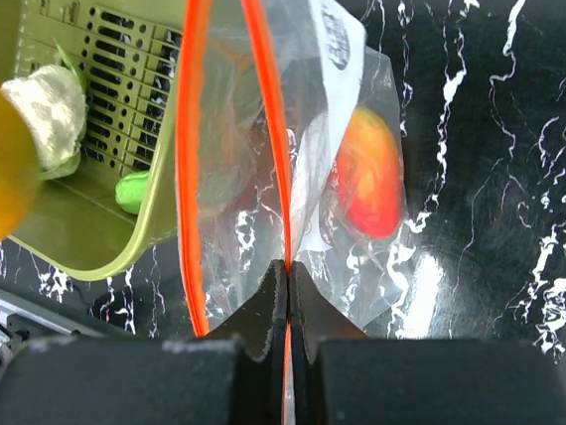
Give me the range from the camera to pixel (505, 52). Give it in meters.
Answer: Approx. 0.316 meters
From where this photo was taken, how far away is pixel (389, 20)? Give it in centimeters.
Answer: Approx. 34.9 centimeters
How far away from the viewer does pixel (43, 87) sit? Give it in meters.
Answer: Approx. 0.407 meters
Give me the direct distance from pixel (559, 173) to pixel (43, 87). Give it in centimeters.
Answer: Approx. 49.6 centimeters
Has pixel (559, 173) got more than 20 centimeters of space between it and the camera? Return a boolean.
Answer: True
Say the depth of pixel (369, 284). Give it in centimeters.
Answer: Approx. 38.7 centimeters
